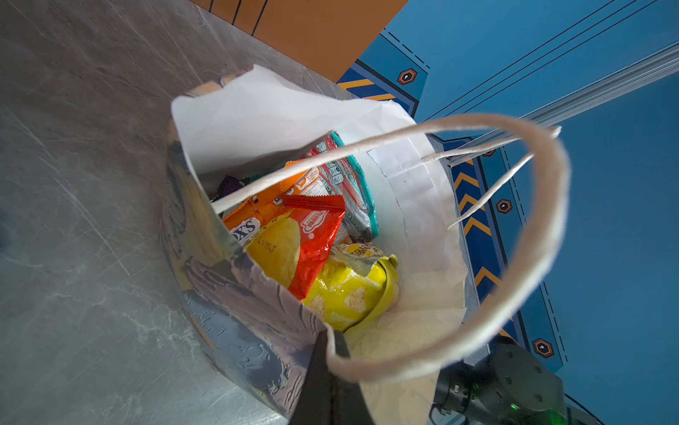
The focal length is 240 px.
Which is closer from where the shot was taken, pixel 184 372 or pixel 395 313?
pixel 395 313

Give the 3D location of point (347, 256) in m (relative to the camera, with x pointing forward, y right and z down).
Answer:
(0.194, 0.011, 0.037)

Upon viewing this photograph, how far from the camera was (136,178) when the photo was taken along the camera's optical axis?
0.943ft

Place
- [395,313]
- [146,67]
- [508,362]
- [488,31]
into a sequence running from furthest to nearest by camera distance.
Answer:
1. [488,31]
2. [146,67]
3. [508,362]
4. [395,313]

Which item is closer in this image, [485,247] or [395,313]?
[395,313]

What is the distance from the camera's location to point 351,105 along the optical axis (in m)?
0.165

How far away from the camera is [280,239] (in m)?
0.159

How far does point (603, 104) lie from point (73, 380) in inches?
46.23

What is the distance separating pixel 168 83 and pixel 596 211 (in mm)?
1010

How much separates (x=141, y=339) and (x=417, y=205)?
0.320m

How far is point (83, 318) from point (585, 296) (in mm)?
1010

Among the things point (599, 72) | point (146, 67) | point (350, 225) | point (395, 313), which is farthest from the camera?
point (599, 72)

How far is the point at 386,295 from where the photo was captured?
20.5 cm

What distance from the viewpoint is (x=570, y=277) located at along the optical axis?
0.661m

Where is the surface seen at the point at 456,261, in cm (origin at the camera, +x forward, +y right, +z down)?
(21.2, 11.0, 4.4)

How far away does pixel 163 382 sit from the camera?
0.842 ft

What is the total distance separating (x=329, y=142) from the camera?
0.220m

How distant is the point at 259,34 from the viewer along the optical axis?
1.484 feet

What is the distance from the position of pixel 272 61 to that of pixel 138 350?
47.1cm

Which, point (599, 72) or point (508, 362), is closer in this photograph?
point (508, 362)

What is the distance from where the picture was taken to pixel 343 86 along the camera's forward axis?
586 millimetres

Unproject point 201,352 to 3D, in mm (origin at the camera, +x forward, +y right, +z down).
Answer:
(283, -156, 160)

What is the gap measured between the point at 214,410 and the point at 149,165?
28.6 cm
